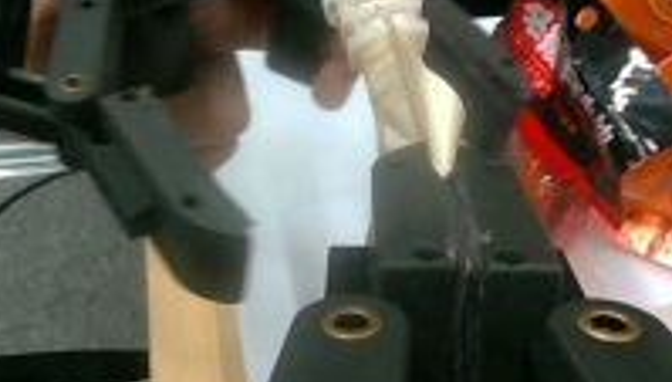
Give me the range from the camera to the spot at pixel [514, 353]. (in cm) Format: JSON -> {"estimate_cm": 8.1}
distance from camera to the spot at pixel [491, 218] in cm? Format: JSON -> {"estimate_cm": 9.1}
How far does the spot at pixel [99, 228] lie from the point of view of this shot in cm? Format: JSON -> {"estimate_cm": 128.4}
Who's farther from the camera here, the spot at pixel [292, 99] or the spot at pixel [460, 278]? Format: JSON -> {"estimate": "spot at pixel [292, 99]"}
Estimate the camera's range to the spot at pixel [184, 106]. (in cm) Format: JSON -> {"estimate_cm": 22.1}
